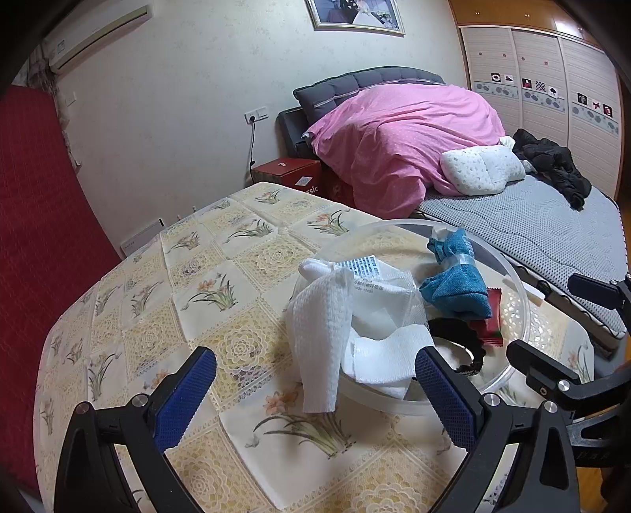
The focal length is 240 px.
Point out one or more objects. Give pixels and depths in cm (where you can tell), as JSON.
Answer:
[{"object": "white paper towel", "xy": [320, 336], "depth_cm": 14.9}, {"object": "clear round tray", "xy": [516, 299]}, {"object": "floral tablecloth", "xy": [205, 284], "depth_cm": 31.3}]

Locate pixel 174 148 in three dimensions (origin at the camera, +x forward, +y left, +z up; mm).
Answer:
(1279, 972, 889)

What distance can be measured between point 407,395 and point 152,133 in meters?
1.86

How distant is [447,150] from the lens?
3.047ft

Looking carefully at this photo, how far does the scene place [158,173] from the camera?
1.30 metres

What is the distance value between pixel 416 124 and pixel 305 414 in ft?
3.94

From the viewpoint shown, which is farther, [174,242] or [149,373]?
[174,242]

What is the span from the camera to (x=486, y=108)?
123.2cm

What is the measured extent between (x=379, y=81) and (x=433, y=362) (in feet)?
7.06

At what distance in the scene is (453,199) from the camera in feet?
3.07

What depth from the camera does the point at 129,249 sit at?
4.657 ft

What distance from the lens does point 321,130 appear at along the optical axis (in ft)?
4.48

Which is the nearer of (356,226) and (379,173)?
(356,226)

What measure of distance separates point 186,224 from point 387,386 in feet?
1.75

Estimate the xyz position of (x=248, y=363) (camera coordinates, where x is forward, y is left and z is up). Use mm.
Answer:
(213, 65, -80)

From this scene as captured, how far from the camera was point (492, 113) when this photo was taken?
1.26m

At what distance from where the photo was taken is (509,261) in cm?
63.8

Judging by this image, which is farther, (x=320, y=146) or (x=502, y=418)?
(x=320, y=146)
